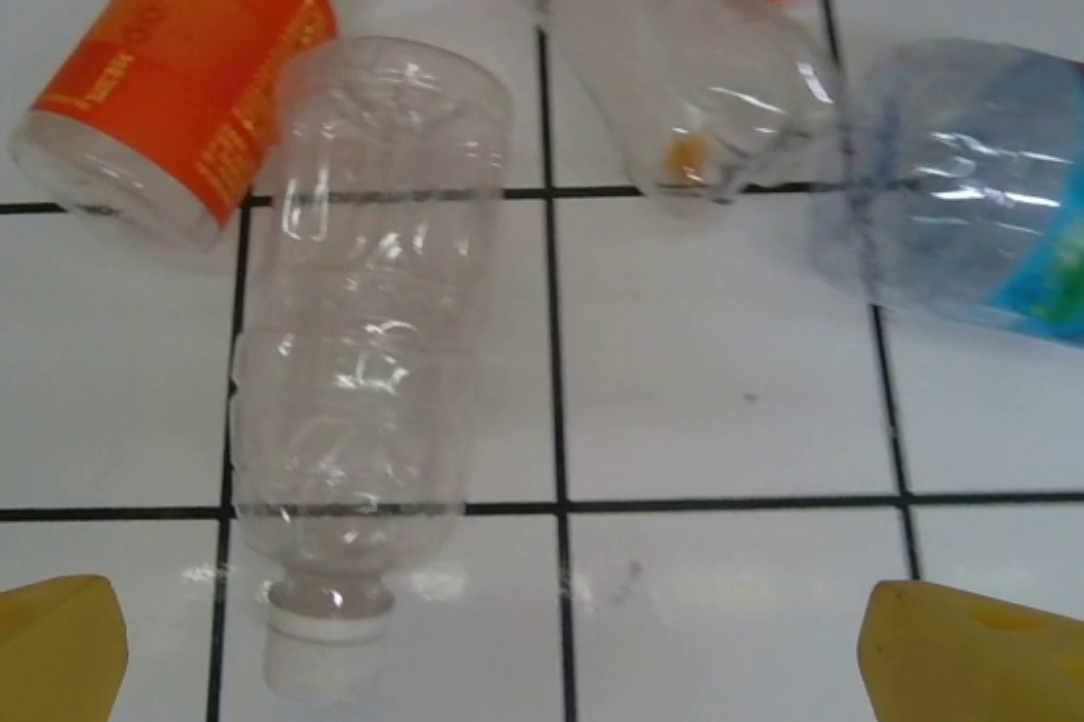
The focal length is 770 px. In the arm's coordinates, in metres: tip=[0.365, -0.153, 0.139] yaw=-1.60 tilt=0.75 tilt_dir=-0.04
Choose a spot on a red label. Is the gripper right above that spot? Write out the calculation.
Red label: pixel (176, 71)
Spot straight below the gripper: (487, 586)
Gap right in the image ~ -0.080 m
Gap up in the image ~ 0.129 m
Image right, in the arm's axes = (cos(yaw), sin(yaw)) = (cos(-1.60), sin(-1.60)) = (-0.029, -1.000)
Image up, in the arm's axes = (-sin(yaw), cos(yaw)) = (1.000, -0.029)
Move = gap right * image right + gap up * image up = -0.080 * (-0.029, -1.000) + 0.129 * (1.000, -0.029) = (0.131, 0.076) m
New position = tip + move = (0.365, -0.153) + (0.131, 0.076) = (0.496, -0.077) m
Distance to move = sqrt(0.131**2 + 0.076**2) = 0.151 m
Lined up (within 0.02 m)? 0.151 >= 0.02, so no
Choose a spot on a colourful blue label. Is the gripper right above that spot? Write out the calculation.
Colourful blue label: pixel (1057, 292)
Spot straight below the gripper: (487, 586)
Gap right in the image ~ 0.138 m
Gap up in the image ~ 0.068 m
Image right, in the arm's axes = (cos(yaw), sin(yaw)) = (cos(-1.60), sin(-1.60)) = (-0.029, -1.000)
Image up, in the arm's axes = (-sin(yaw), cos(yaw)) = (1.000, -0.029)
Move = gap right * image right + gap up * image up = 0.138 * (-0.029, -1.000) + 0.068 * (1.000, -0.029) = (0.064, -0.140) m
New position = tip + move = (0.365, -0.153) + (0.064, -0.140) = (0.429, -0.293) m
Distance to move = sqrt(0.064**2 + (-0.140)**2) = 0.154 m
Lined up (within 0.02 m)? 0.154 >= 0.02, so no
